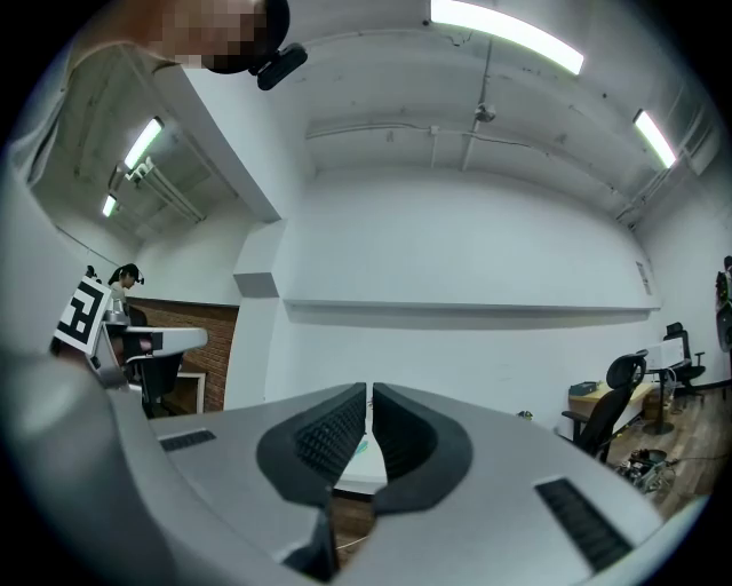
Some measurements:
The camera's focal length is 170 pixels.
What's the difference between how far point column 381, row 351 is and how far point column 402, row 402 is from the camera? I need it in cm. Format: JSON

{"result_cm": 112.2}

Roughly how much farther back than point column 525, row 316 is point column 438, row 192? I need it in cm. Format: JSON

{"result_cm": 35.5}

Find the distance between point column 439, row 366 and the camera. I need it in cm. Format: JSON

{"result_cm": 111.6}

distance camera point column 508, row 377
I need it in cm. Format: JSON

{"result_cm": 100.9}

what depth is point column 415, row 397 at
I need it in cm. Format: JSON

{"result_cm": 8.4}

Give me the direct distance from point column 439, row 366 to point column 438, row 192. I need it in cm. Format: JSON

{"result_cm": 157.2}

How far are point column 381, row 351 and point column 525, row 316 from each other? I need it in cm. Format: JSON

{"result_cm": 123.0}

